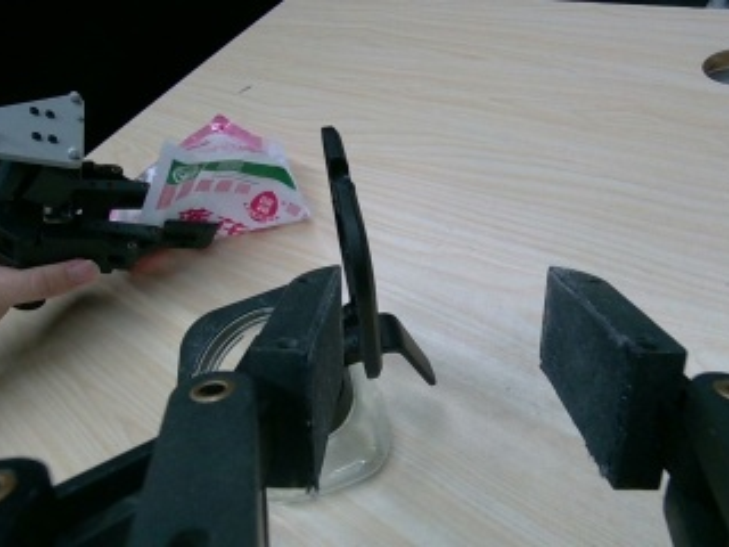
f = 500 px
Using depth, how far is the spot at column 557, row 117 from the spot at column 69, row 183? It's about 13.3 inches.
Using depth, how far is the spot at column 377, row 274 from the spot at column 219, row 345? It's about 5.1 inches.
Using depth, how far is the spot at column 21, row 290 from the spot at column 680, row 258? It's about 15.4 inches.
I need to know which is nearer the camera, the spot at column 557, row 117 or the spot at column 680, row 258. Looks like the spot at column 680, row 258.
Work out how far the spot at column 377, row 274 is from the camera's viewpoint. The camera is 13.2 inches from the spot at column 377, row 274.
